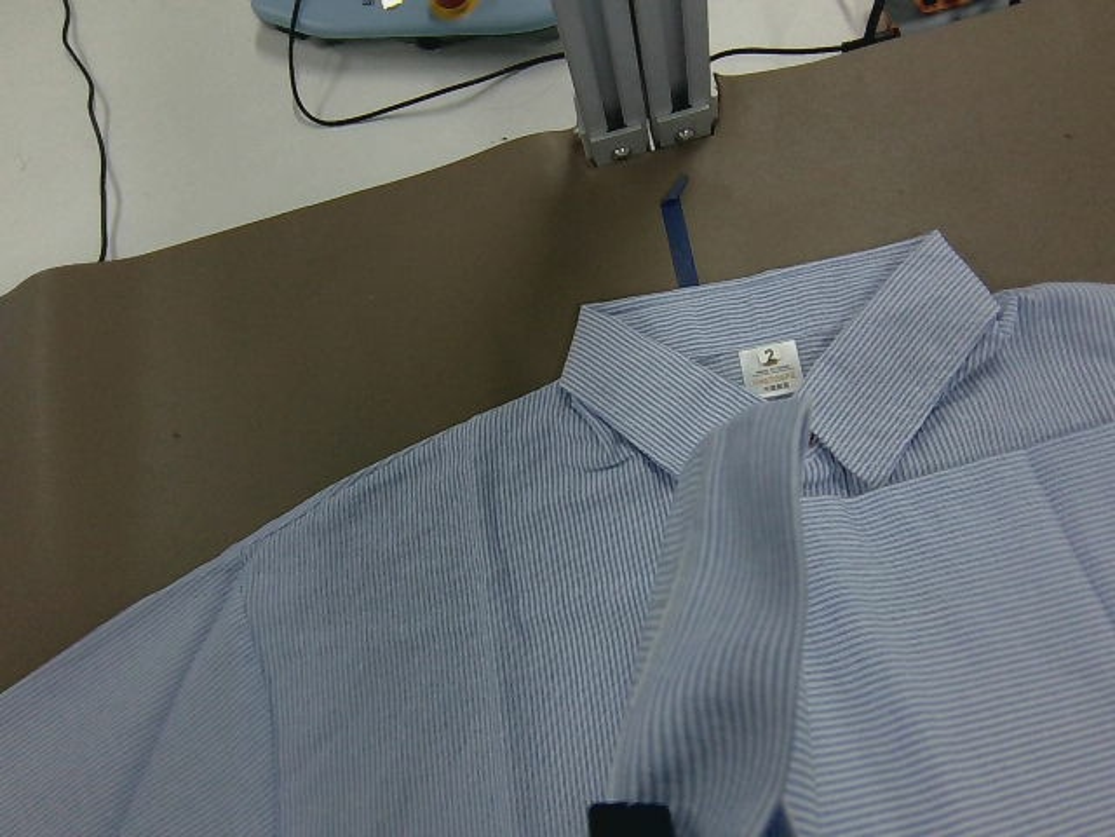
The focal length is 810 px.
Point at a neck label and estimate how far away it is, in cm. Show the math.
Location: (772, 372)
Opposite edges: (742, 377), (800, 364)
Apparent size = sqrt((800 - 742)**2 + (377 - 364)**2) = 59 px
Real size ~ 2.7 cm
Depth = focal length * real size / apparent size = 810 * 2.7 / 59 = 37.1 cm
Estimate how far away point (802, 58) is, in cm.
52.8
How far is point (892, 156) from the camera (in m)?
0.39
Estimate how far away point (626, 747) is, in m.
0.18
